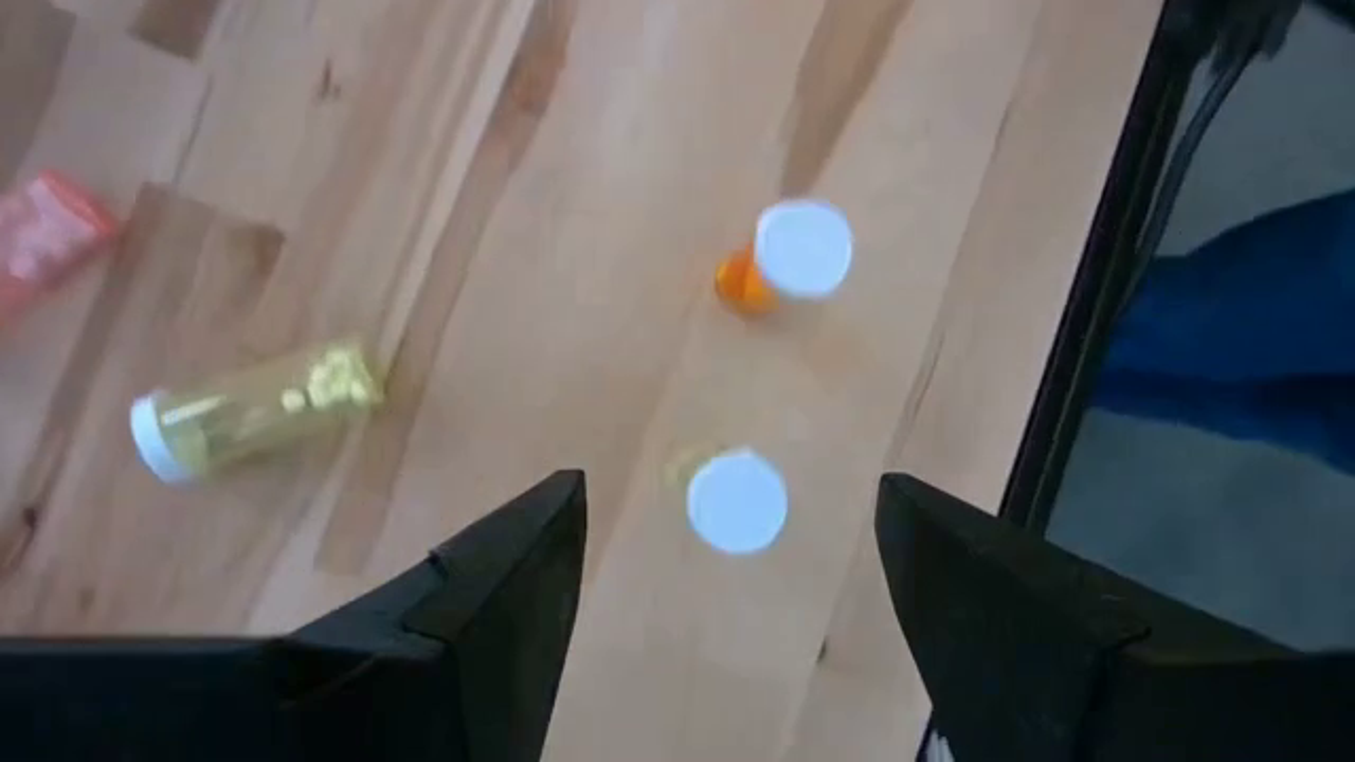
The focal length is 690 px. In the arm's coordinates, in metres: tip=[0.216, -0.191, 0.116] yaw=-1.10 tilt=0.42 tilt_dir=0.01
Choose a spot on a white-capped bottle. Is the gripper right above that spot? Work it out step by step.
White-capped bottle: at (737, 504)
Where the gripper would land: (636, 448)
Gap right in the picture: about 0.019 m
Gap up in the picture: about -0.011 m
Picture right, in the arm's axes = (cos(yaw), sin(yaw)) = (cos(-1.10), sin(-1.10)) = (0.454, -0.891)
Picture up, in the arm's axes = (-sin(yaw), cos(yaw)) = (0.891, 0.454)
Move = gap right * picture right + gap up * picture up = 0.019 * (0.454, -0.891) + (-0.011) * (0.891, 0.454) = (-0.001, -0.022) m
Goal = tip + move = (0.216, -0.191) + (-0.001, -0.022) = (0.215, -0.213) m
Distance to move = sqrt((-0.001)^2 + (-0.022)^2) = 0.022 m
Lined up (within 0.02 m)? 0.022 >= 0.02, so no
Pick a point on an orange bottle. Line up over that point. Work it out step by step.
Orange bottle: at (795, 252)
Where the gripper would land: (636, 448)
Gap right in the picture: about 0.035 m
Gap up in the picture: about 0.057 m
Picture right, in the arm's axes = (cos(yaw), sin(yaw)) = (cos(-1.10), sin(-1.10)) = (0.454, -0.891)
Picture up, in the arm's axes = (-sin(yaw), cos(yaw)) = (0.891, 0.454)
Move = gap right * picture right + gap up * picture up = 0.035 * (0.454, -0.891) + 0.057 * (0.891, 0.454) = (0.067, -0.005) m
Goal = tip + move = (0.216, -0.191) + (0.067, -0.005) = (0.283, -0.196) m
Distance to move = sqrt(0.067^2 + (-0.005)^2) = 0.067 m
Lined up already (within 0.02 m)? 0.067 >= 0.02, so no
